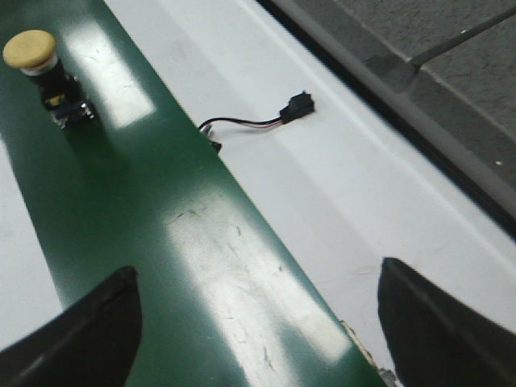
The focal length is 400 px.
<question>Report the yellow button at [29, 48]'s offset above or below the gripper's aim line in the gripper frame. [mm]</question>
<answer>62 mm up</answer>
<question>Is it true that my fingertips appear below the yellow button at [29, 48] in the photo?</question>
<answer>yes</answer>
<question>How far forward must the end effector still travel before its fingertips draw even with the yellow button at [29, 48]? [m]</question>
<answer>0.187 m</answer>
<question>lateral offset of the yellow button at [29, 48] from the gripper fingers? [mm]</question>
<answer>157 mm to the left</answer>
